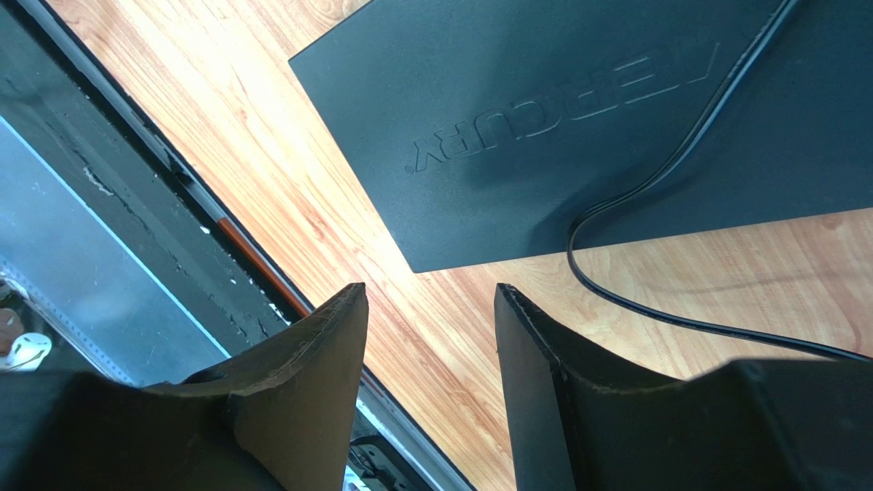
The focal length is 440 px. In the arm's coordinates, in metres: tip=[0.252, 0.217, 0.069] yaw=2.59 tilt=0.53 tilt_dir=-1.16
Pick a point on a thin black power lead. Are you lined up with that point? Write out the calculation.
Thin black power lead: pixel (783, 341)
Where the gripper would land: (464, 247)
Gap right in the picture ≈ 0.116 m
Gap up in the picture ≈ -0.020 m
Picture right, in the arm's axes = (cos(yaw), sin(yaw)) = (cos(2.59), sin(2.59)) = (-0.852, 0.524)
Picture up, in the arm's axes = (-sin(yaw), cos(yaw)) = (-0.524, -0.852)
Move = gap right · picture right + gap up · picture up = 0.116 · (-0.852, 0.524) + (-0.020) · (-0.524, -0.852) = (-0.088, 0.078) m
Goal = tip + move = (0.252, 0.217) + (-0.088, 0.078) = (0.164, 0.295) m
Length of the move = √((-0.088)² + 0.078²) = 0.118 m
Lined up (within 0.02 m)? 0.118 ≥ 0.02, so no
